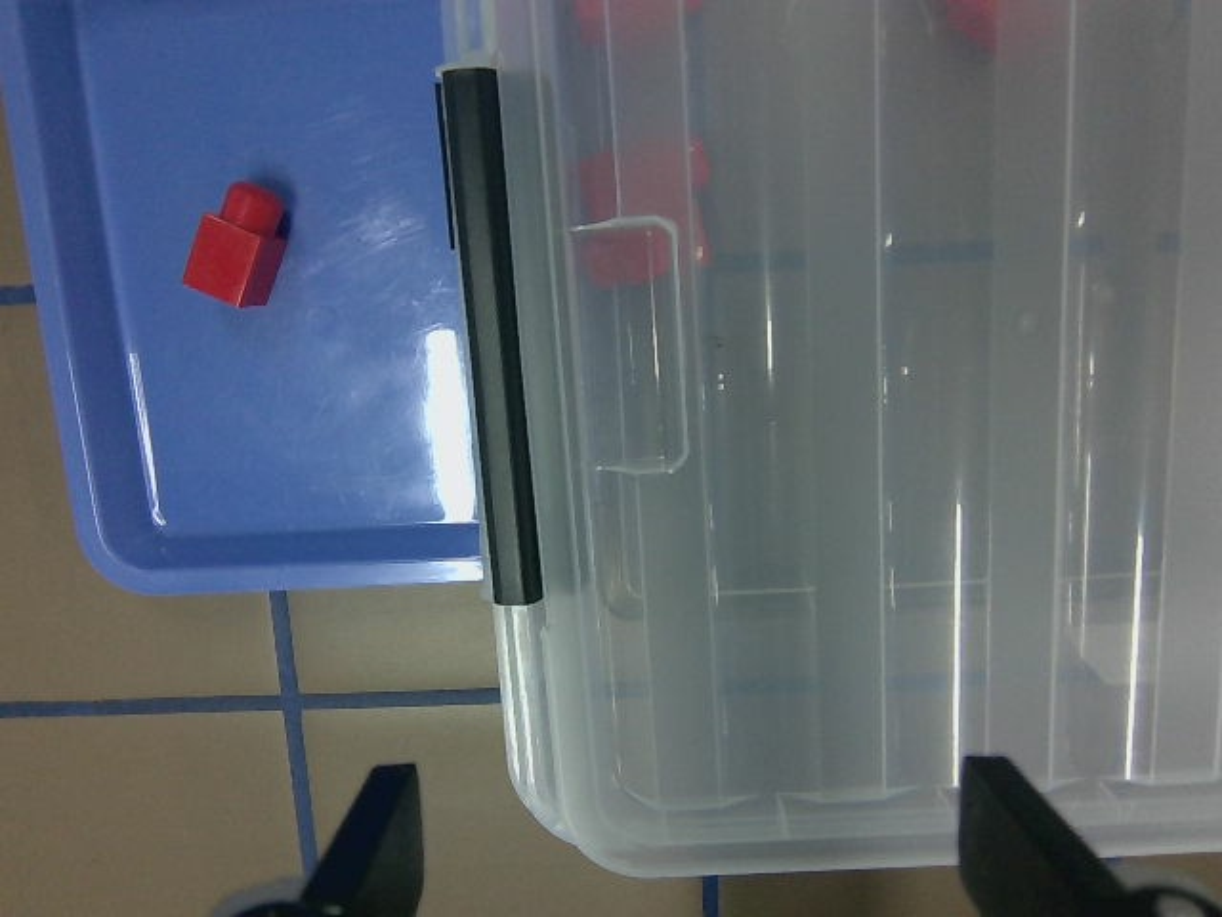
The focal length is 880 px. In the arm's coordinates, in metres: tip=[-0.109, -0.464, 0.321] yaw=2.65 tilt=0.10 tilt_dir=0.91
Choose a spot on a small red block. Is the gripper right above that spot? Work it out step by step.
Small red block: at (233, 249)
Going straight down, the gripper lands at: (648, 447)
Error right in the image ~ -0.204 m
Error up in the image ~ 0.106 m
Image right, in the arm's axes = (cos(yaw), sin(yaw)) = (cos(2.65), sin(2.65)) = (-0.882, 0.472)
Image up, in the arm's axes = (-sin(yaw), cos(yaw)) = (-0.472, -0.882)
Move = error right * image right + error up * image up = -0.204 * (-0.882, 0.472) + 0.106 * (-0.472, -0.882) = (0.130, -0.190) m
New position = tip + move = (-0.109, -0.464) + (0.130, -0.190) = (0.021, -0.654) m
Distance to move = sqrt(0.130**2 + (-0.190)**2) = 0.230 m
Lined up (within 0.02 m)? 0.230 >= 0.02, so no
